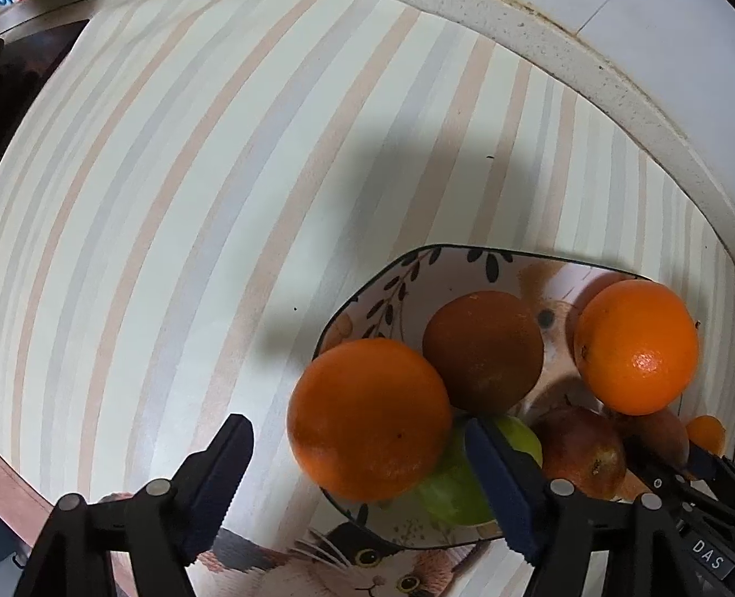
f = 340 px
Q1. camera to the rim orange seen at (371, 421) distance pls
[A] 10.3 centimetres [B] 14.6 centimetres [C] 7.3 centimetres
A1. A

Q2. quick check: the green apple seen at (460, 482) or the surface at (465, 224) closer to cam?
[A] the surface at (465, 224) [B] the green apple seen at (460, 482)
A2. B

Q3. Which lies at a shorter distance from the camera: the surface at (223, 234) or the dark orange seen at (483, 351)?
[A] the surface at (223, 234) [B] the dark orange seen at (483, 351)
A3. B

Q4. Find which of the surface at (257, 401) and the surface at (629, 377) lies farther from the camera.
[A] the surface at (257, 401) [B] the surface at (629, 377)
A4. A

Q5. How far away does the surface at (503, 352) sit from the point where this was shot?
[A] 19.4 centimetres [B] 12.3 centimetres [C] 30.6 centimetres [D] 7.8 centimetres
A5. B

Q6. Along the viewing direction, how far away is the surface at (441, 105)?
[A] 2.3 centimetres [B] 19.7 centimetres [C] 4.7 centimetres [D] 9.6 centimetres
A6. B

